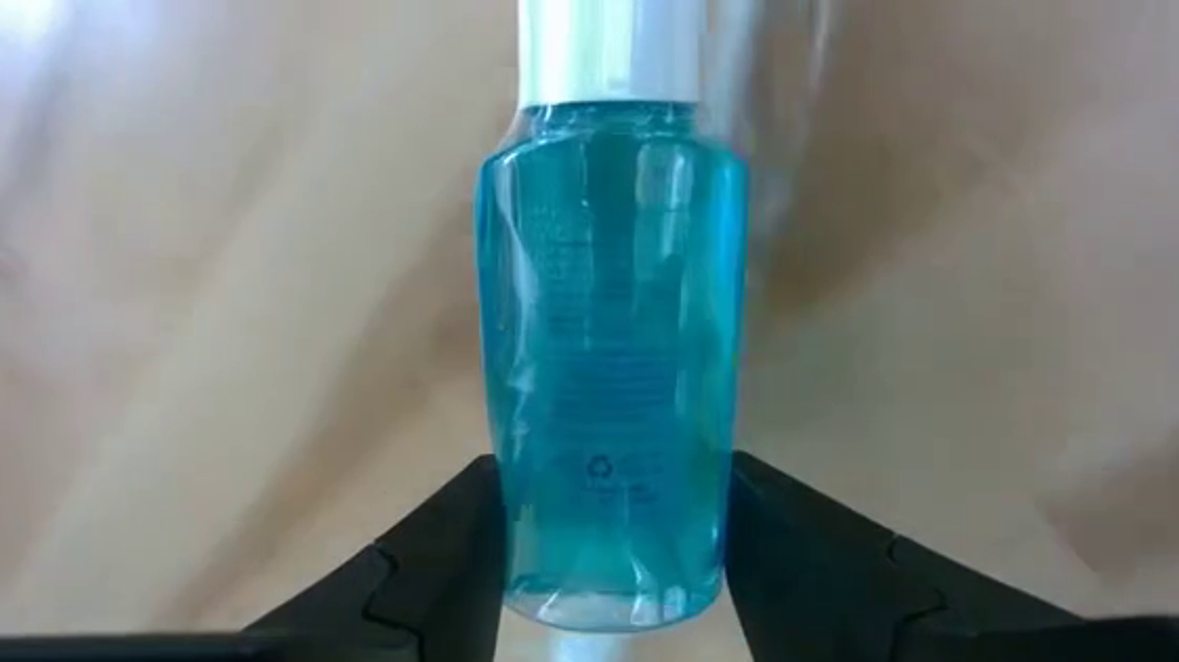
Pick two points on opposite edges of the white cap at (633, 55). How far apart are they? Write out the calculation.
Real span ~ 2.1 cm
Endpoints: (520, 55), (700, 55)
Apparent span = 700 - 520 = 180 px
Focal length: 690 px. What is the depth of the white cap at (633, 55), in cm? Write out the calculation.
Distance = focal length * real span / apparent span = 690 * 2.1 / 180 = 8.1 cm
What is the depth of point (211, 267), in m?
0.16
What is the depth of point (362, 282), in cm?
14.2
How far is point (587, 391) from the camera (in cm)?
8.5
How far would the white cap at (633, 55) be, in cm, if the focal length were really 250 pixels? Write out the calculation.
Distance = focal length * real span / apparent span = 250 * 2.1 / 180 = 2.9 cm
